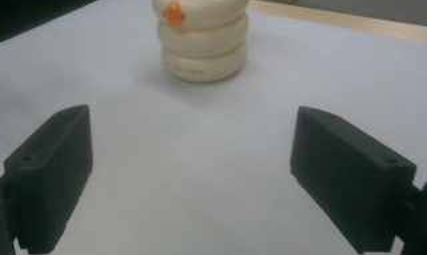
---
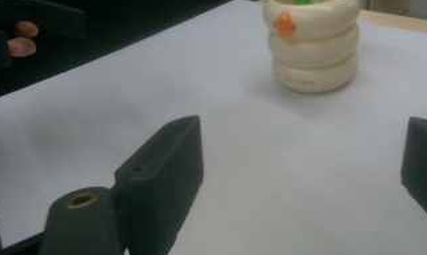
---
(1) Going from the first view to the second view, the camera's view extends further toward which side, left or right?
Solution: left
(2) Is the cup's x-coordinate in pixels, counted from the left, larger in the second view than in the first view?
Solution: yes
